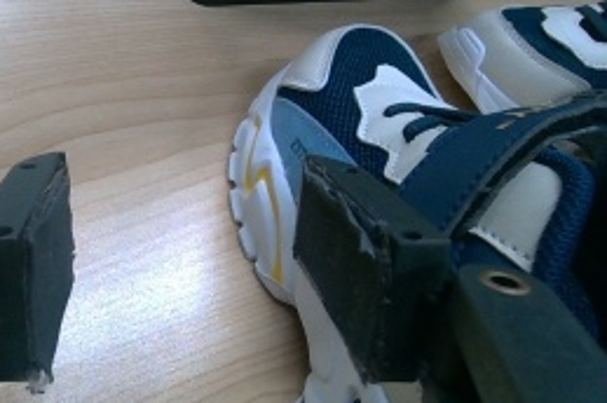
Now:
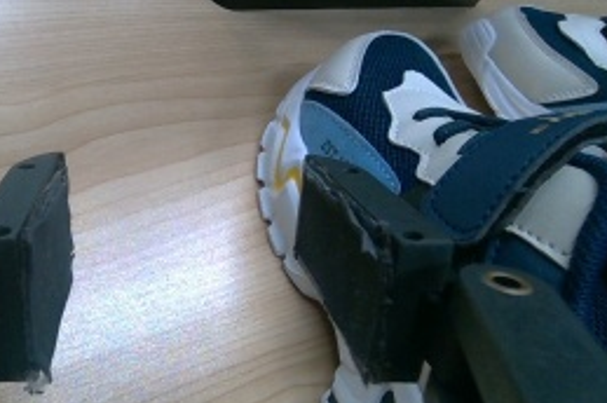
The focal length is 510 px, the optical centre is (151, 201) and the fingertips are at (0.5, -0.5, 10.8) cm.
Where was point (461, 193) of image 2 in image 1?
[426, 193]
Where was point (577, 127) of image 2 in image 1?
[542, 122]
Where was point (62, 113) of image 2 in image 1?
[24, 117]
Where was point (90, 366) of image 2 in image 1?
[68, 373]
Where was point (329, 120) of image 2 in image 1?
[298, 118]
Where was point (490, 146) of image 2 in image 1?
[457, 143]
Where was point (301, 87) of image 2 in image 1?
[273, 85]
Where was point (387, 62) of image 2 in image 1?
[360, 56]
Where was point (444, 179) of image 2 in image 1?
[409, 178]
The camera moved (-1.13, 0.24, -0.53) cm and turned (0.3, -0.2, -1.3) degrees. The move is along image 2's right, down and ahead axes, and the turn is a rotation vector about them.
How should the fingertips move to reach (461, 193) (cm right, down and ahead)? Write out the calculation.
Same point in image 1: (426, 193)
Lens distortion: small
Corrected for the turn = (426, 193) rotated by (-0.3, 0.2, 1.3) degrees = (428, 202)
Disparity in x = 428 - 461 = -33 px
Pixels from centre = 428 - 151 = 277 px
Depth = (focal length × move right - pixels from centre × move ahead) / disparity = (510 × (-1.13) - 277 × (-0.53)) / (-33) = (-576.3 - (-146.81)) / (-33) = -429.49 / (-33) = 13.0 cm
Right of the camera = (x - centre x) × depth / focal length = (461 - 151) × 13.0 / 510 = 7.9 cm
Down from the camera = (y - centre y) × depth / focal length = (193 - 201) × 13.0 / 510 = -0.2 cm
From the fingertips = (right, down, depth) - fingertips = (7.9, -0.2, 13.0) - (0.5, -0.5, 10.8) = (7.4, 0.3, 2.2) cm
Between the fingers? no
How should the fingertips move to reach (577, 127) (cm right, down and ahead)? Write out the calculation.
Same point in image 1: (542, 122)
Lens distortion: small
Corrected for the turn = (542, 122) rotated by (-0.3, 0.2, 1.3) degrees = (546, 133)
Disparity in x = 546 - 577 = -31 px
Pixels from centre = 546 - 151 = 395 px
Depth = (focal length × move right - pixels from centre × move ahead) / disparity = (510 × (-1.13) - 395 × (-0.53)) / (-31) = (-576.3 - (-209.35)) / (-31) = -366.95 / (-31) = 11.8 cm
Right of the camera = (x - centre x) × depth / focal length = (577 - 151) × 11.8 / 510 = 9.9 cm
Down from the camera = (y - centre y) × depth / focal length = (127 - 201) × 11.8 / 510 = -1.7 cm
From the fingertips = (right, down, depth) - fingertips = (9.9, -1.7, 11.8) - (0.5, -0.5, 10.8) = (9.4, -1.2, 1.0) cm
Between the fingers? no
